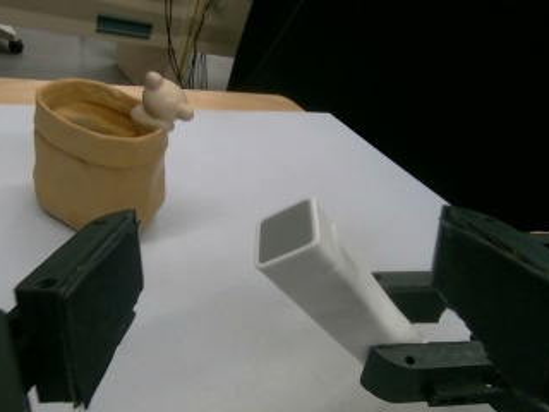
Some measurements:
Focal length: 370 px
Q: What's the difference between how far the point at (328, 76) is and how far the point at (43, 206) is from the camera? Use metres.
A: 1.245
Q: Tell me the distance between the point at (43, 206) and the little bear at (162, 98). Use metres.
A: 0.106
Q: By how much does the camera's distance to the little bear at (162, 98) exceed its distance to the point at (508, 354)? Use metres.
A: 0.141
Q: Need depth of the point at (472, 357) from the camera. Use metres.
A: 0.123
